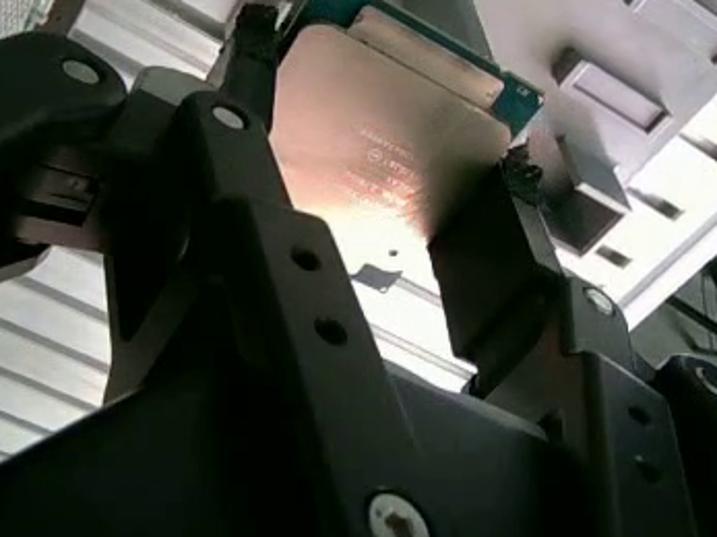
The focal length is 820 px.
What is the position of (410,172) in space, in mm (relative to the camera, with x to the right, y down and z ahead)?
(9, -18, 149)

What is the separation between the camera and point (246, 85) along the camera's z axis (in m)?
0.123

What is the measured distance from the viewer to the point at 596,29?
376mm

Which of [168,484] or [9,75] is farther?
[9,75]

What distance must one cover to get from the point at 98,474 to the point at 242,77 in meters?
0.076

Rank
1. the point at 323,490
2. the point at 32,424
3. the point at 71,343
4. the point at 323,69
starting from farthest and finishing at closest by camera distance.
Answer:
the point at 32,424, the point at 71,343, the point at 323,69, the point at 323,490

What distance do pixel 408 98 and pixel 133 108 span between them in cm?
5.3

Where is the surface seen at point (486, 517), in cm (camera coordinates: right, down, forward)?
(1.2, 2.3, 7.9)

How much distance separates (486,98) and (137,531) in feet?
0.326

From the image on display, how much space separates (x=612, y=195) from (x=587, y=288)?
0.287 metres

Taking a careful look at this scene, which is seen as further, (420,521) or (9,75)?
(9,75)

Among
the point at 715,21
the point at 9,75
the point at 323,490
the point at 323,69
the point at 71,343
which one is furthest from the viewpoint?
the point at 71,343

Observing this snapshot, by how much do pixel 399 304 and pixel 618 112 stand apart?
6.68 inches

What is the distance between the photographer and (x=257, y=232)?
3.36 inches

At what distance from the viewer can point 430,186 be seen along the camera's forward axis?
0.151m

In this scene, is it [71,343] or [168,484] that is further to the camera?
[71,343]

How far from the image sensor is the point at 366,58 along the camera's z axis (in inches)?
5.39

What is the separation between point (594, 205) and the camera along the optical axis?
0.415 metres

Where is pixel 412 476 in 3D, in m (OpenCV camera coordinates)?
(0.004, 0.017, 0.070)

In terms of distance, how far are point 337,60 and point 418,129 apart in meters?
0.019

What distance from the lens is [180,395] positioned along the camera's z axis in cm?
7.4

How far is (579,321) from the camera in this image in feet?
0.372

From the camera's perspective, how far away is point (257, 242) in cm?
8.4
